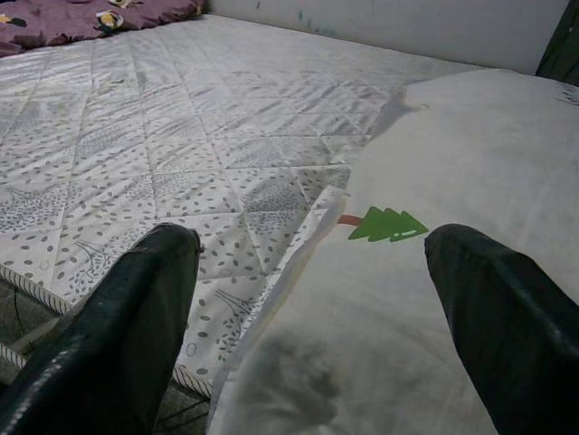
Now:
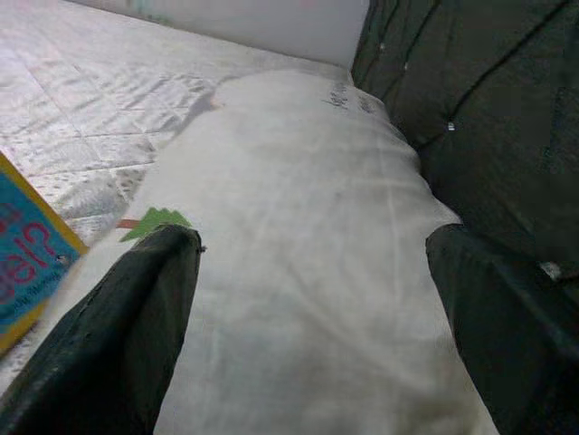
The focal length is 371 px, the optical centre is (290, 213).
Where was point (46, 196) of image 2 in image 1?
[240, 188]
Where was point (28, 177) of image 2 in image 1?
[225, 169]
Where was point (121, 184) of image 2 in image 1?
[302, 183]
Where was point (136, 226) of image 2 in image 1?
[359, 223]
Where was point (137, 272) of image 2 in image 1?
on the gripper
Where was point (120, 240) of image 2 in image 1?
[350, 237]
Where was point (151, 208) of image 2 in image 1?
[372, 207]
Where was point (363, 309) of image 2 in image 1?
out of view
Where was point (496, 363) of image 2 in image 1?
on the gripper
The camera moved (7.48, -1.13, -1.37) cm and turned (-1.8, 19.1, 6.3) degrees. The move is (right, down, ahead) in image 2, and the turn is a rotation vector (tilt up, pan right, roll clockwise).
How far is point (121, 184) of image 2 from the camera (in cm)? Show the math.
Match in image 1: (302, 183)
Lens distortion: small
Corrected for the turn = (302, 183) rotated by (1.8, -19.1, -6.3) degrees = (171, 175)
Shift in x = 171 - 121 = 50 px
Pixels from centre = 171 - 290 = -119 px
Depth = (focal length · move right - pixels from centre · move ahead) / shift = (371 · 7.48 - (-119) · (-1.37)) / 50 = (2775.08 - 163.03) / 50 = 2612.05 / 50 = 52.2 cm
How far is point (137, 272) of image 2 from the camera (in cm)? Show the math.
Match in image 1: it moves with the camera, so can't triangulate
Depth ≈ 7.0 cm
